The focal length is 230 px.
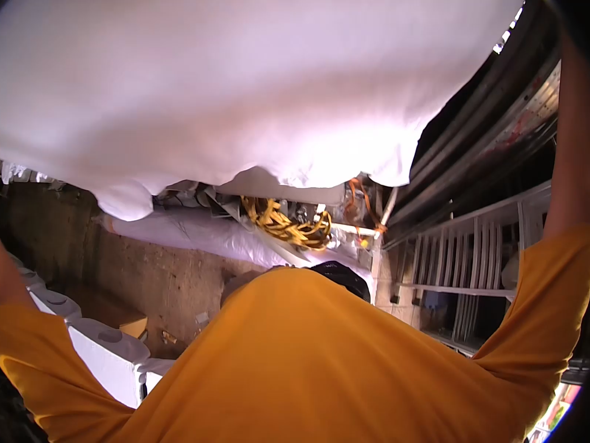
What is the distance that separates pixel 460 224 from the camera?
1.123 m

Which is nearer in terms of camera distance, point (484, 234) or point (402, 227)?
point (484, 234)

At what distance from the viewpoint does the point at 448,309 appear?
1542 millimetres

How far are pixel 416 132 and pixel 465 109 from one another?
696mm

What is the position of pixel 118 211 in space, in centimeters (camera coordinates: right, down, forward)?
(-35.2, -1.9, 35.2)

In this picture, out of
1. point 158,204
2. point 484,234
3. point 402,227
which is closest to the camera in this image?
point 484,234

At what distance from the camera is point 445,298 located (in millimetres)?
1590

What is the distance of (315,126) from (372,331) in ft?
0.926

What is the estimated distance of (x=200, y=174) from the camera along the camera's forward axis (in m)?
0.438

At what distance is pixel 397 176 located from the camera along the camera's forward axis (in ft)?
1.448

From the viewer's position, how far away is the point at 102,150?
231 millimetres

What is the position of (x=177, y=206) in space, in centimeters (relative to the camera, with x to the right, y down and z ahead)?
(-70.3, -9.0, 123.1)

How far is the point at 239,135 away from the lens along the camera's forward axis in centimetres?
30.5

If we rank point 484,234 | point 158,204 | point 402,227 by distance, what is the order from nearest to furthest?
point 484,234 < point 158,204 < point 402,227

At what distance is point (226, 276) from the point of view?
1.387 m

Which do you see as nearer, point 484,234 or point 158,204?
point 484,234

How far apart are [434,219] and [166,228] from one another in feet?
5.527

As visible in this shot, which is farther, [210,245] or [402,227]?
[402,227]

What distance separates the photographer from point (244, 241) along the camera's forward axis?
1225 mm

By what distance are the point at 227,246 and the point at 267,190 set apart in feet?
2.291

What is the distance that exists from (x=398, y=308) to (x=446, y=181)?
42.68 inches

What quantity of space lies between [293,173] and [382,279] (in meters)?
1.367

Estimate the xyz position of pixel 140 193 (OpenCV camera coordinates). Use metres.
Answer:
(-0.317, -0.059, 0.387)
